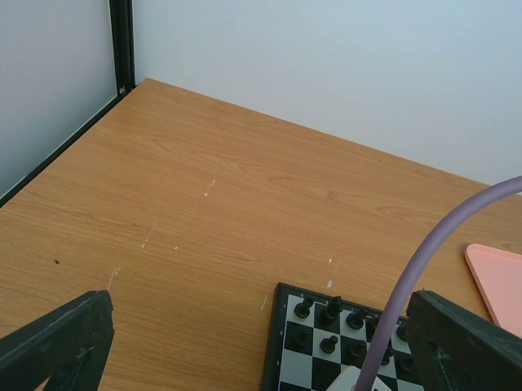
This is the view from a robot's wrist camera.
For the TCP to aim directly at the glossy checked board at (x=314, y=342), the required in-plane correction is 59 millimetres to the right and 215 millimetres down.
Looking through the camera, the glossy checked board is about 343 millimetres away.
